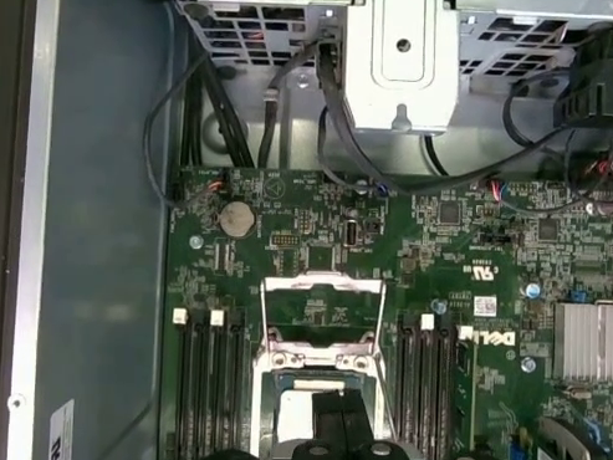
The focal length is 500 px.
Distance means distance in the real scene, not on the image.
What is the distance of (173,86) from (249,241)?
0.313 ft

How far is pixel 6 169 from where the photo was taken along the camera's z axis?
13.7cm

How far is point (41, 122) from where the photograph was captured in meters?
0.137

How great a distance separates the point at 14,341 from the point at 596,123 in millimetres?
246

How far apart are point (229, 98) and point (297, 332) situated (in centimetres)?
14.8

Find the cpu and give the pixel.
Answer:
(307, 386)

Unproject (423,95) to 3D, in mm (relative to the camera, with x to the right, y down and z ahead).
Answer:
(49, -57, 204)

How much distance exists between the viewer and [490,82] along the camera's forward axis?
0.977ft

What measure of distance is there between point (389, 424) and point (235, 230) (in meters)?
0.141

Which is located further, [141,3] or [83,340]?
[141,3]

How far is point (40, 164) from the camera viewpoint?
0.450ft

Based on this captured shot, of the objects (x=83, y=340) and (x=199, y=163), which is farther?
(x=199, y=163)

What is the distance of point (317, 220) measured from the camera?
0.287 meters

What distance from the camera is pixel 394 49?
0.205 meters

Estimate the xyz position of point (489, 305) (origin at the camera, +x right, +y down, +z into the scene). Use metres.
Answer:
(0.106, 0.043, 0.286)

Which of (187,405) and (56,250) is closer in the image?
(56,250)

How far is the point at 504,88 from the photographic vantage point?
302 mm

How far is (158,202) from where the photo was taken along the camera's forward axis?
0.275m
